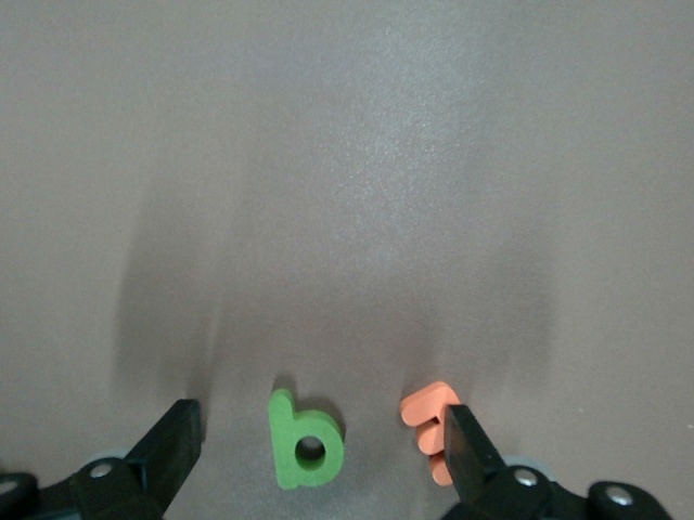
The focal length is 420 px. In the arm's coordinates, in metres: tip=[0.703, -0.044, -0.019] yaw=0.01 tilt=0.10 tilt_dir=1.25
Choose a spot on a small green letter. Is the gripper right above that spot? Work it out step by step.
Small green letter: pixel (290, 427)
Where the gripper would land: (324, 423)
Gap right in the picture ≈ -0.011 m
Gap up in the picture ≈ 0.006 m
Picture right, in the arm's axes = (cos(yaw), sin(yaw)) = (cos(0.01), sin(0.01)) = (1.000, 0.010)
Picture up, in the arm's axes = (-sin(yaw), cos(yaw)) = (-0.010, 1.000)
Move = gap right × picture right + gap up × picture up = -0.011 × (1.000, 0.010) + 0.006 × (-0.010, 1.000) = (-0.011, 0.006) m
New position = tip + move = (0.703, -0.044) + (-0.011, 0.006) = (0.692, -0.038) m
Length of the move = √((-0.011)² + 0.006²) = 0.013 m
Lined up (within 0.02 m)? 0.013 < 0.02, so yes
